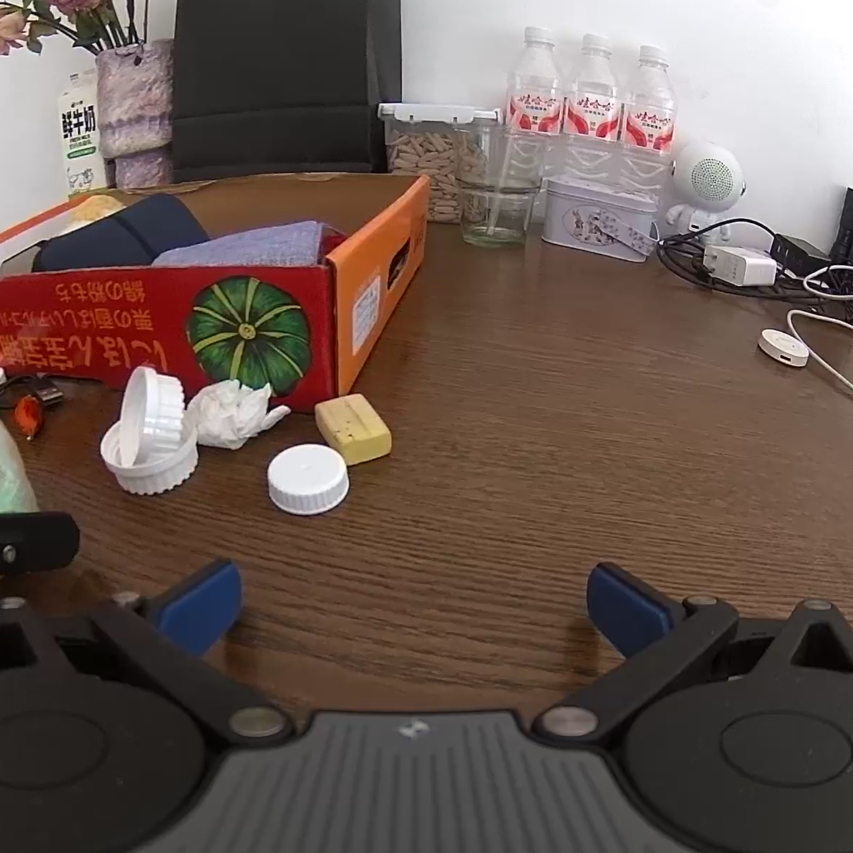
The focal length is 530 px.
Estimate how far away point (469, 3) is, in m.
0.449
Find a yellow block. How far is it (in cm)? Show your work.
Location: (349, 422)
Edge pixels: (323, 437), (382, 420)
Apparent size = √((382 − 323)² + (437 − 420)²) = 61 px
Actual size ≈ 2.4 cm
Depth = focal length × actual size / apparent size = 530 × 2.4 / 61 = 20.9 cm
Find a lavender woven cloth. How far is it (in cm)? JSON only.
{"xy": [289, 244], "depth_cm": 27.0}
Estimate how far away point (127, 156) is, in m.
0.533
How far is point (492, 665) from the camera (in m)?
0.143
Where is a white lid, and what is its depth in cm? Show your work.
Location: (305, 477)
Edge pixels: (268, 483), (348, 476)
Apparent size = √((348 − 268)² + (483 − 476)²) = 80 px
Actual size ≈ 2.9 cm
Depth = focal length × actual size / apparent size = 530 × 2.9 / 80 = 19.2 cm
